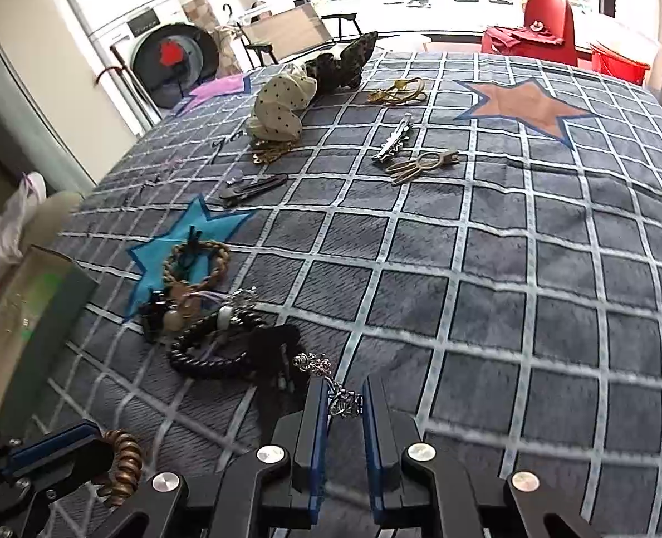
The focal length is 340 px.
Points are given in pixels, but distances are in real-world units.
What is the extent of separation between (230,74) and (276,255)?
2022 mm

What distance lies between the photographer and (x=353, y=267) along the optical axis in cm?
19.7

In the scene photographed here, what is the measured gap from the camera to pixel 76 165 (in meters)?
0.85

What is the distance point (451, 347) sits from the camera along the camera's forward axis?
0.15 m

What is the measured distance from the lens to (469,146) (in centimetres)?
24.0

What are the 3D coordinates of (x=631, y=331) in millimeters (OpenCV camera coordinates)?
(156, 28, 125)

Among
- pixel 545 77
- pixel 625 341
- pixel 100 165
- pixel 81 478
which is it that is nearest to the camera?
pixel 81 478

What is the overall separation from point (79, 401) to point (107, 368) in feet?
0.13

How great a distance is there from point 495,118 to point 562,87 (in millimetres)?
139

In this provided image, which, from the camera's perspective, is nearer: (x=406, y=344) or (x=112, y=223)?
(x=406, y=344)

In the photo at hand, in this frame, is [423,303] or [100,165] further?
[100,165]

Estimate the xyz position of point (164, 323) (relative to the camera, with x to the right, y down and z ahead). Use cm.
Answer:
(-10.8, 3.3, 20.2)

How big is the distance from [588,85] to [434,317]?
37.7 cm

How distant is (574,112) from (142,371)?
426 millimetres

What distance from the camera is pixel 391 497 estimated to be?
0.214 ft

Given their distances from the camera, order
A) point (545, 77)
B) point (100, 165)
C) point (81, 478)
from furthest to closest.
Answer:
point (100, 165) > point (545, 77) > point (81, 478)

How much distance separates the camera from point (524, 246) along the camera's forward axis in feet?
0.57

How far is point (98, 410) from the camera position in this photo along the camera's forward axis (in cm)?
18.2

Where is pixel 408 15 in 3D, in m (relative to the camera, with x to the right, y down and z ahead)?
(0.432, -1.503, 1.566)

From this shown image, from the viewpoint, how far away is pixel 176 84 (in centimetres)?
151.9

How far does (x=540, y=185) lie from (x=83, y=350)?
367 mm

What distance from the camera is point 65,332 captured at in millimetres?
238

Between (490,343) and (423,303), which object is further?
(423,303)
